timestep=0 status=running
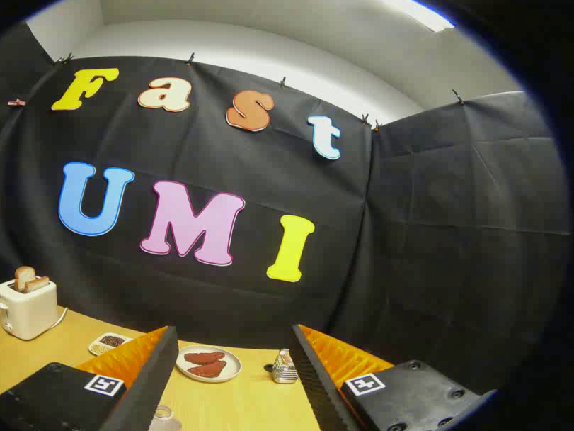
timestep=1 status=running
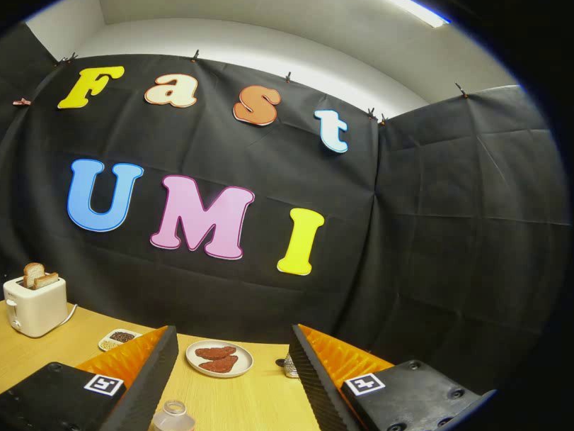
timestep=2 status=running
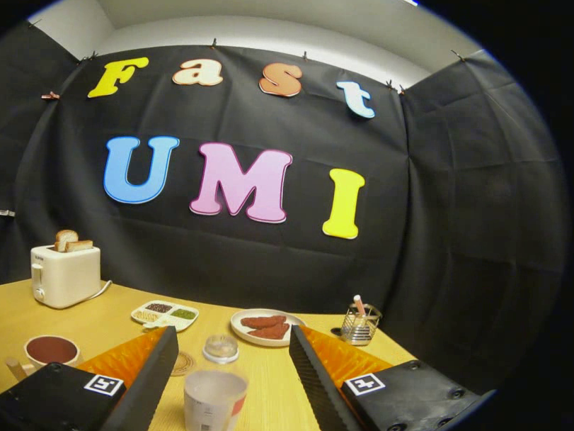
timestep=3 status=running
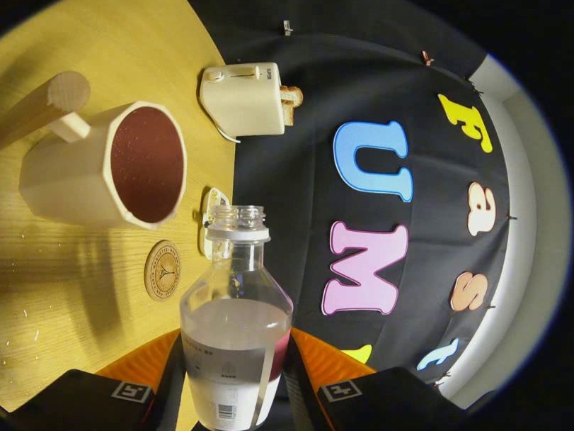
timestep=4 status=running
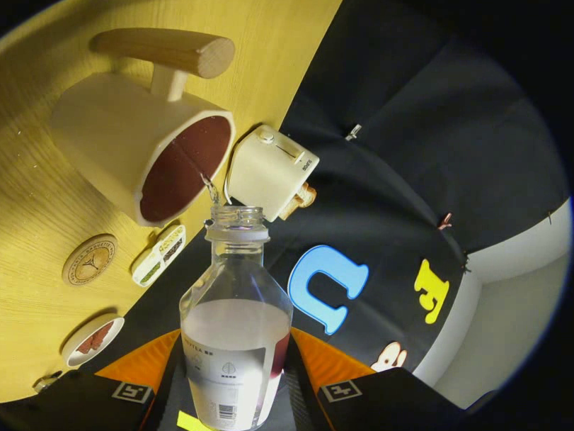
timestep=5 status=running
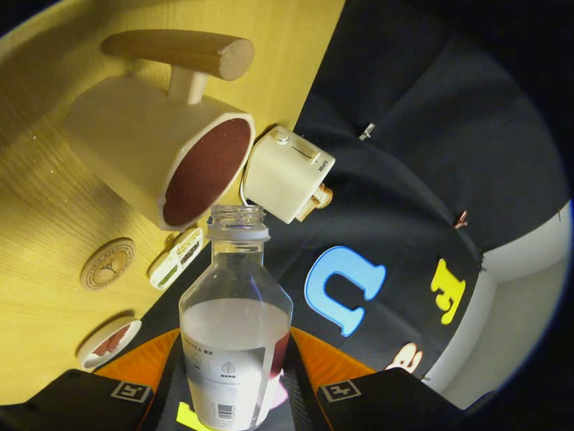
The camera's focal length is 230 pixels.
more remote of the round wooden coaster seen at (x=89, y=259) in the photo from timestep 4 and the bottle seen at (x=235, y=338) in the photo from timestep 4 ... The round wooden coaster.
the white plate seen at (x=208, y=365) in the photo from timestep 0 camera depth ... 19.9 inches.
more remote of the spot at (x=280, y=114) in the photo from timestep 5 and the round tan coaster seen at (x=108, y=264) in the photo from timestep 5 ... The spot at (x=280, y=114) in the photo from timestep 5.
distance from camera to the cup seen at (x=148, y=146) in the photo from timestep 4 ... 3.4 inches.
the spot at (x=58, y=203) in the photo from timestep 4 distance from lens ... 5.0 inches.
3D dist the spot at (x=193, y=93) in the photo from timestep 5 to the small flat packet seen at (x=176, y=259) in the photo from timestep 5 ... 14.8 inches.
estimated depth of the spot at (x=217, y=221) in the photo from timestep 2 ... 31.1 inches.
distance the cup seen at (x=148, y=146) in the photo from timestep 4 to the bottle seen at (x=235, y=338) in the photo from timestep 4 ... 4.2 inches.
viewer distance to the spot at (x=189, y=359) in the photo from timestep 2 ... 11.6 inches.
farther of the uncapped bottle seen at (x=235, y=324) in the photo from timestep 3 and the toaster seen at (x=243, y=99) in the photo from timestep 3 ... The toaster.
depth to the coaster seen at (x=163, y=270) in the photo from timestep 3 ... 10.5 inches.
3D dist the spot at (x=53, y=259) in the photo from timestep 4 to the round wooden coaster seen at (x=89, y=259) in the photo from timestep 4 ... 2.4 inches.
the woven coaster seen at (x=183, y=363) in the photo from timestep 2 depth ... 11.0 inches.
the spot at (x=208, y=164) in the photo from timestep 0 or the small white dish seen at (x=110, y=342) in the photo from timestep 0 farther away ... The spot at (x=208, y=164) in the photo from timestep 0.
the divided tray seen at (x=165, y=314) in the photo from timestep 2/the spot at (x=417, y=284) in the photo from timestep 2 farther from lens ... The spot at (x=417, y=284) in the photo from timestep 2.
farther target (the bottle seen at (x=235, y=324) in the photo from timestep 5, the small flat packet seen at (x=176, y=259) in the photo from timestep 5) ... The small flat packet.
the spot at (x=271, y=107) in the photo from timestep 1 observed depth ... 38.4 inches.
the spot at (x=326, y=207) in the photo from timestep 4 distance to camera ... 37.8 inches.
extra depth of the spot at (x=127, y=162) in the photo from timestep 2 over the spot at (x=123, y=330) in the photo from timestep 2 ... 15.5 inches.
